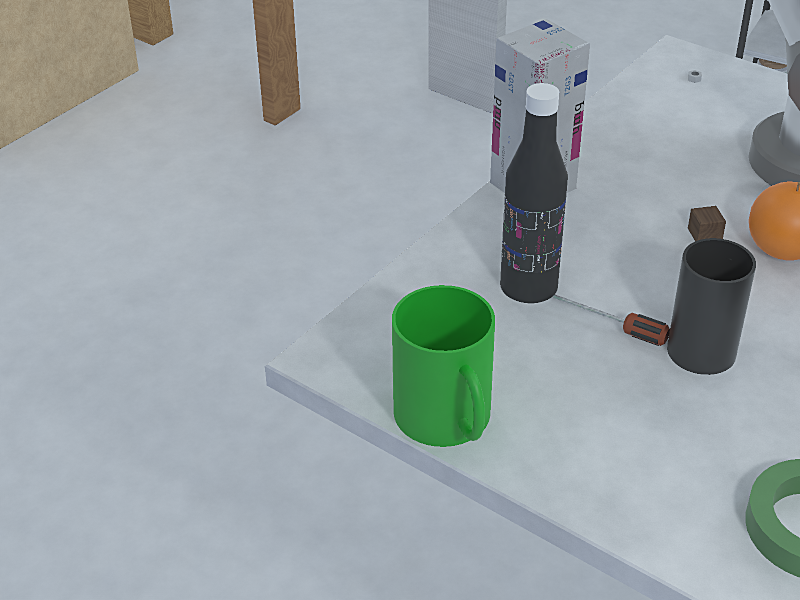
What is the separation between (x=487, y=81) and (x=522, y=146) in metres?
2.088

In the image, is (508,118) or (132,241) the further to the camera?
(132,241)

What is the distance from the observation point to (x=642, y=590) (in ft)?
3.475

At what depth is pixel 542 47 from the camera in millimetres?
1329

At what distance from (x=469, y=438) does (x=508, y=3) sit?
2.846 metres

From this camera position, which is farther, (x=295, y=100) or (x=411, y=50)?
(x=411, y=50)

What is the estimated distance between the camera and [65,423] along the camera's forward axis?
2.471m

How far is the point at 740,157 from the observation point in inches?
59.11

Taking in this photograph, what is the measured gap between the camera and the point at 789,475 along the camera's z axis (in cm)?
109.1

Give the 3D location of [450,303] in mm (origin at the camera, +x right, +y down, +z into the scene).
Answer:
(46, 3, 1156)

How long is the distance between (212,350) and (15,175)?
843 millimetres

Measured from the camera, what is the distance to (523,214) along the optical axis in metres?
1.235

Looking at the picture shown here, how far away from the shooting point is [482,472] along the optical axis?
44.45 inches

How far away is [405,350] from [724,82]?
74.6 centimetres

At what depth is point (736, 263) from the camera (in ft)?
3.939

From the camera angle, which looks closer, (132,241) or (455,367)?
(455,367)

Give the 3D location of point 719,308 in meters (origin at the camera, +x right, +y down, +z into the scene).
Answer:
(0.292, 0.008, 1.167)

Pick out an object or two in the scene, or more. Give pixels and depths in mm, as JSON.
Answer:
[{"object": "cube", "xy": [706, 223], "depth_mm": 1358}, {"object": "mug", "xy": [442, 379], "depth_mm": 1099}]
